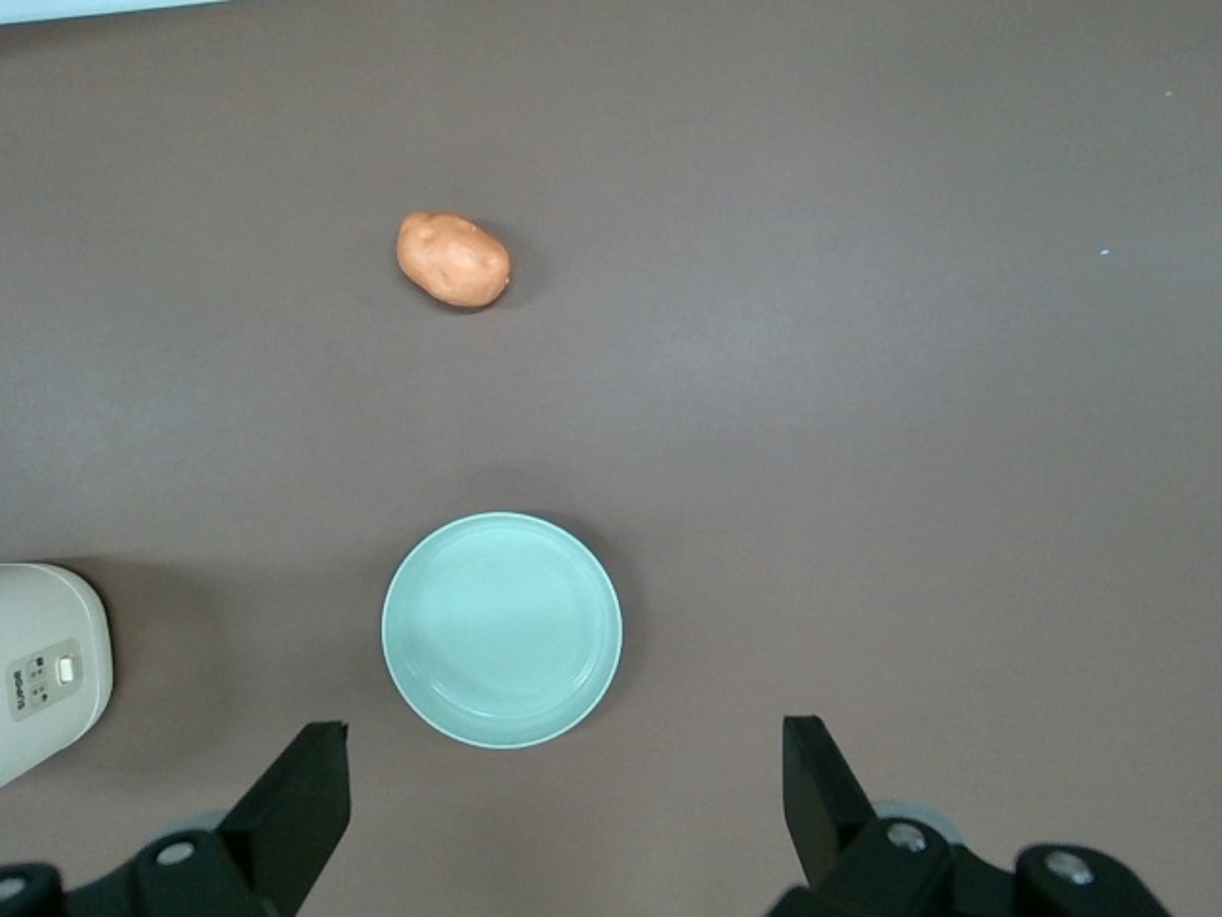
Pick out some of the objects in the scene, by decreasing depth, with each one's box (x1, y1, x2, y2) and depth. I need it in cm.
turquoise plate: [382, 512, 622, 749]; 62.6 cm
brown potato: [397, 212, 512, 308]; 56.8 cm
white plastic device: [0, 564, 113, 787]; 55.2 cm

